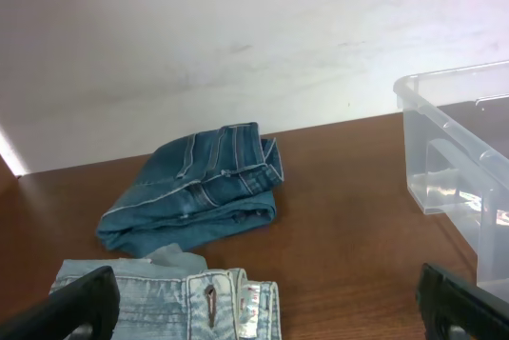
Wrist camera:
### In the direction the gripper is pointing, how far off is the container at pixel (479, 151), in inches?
4.6 in more.

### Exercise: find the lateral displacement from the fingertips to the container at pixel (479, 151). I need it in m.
Roughly 0.138 m right.

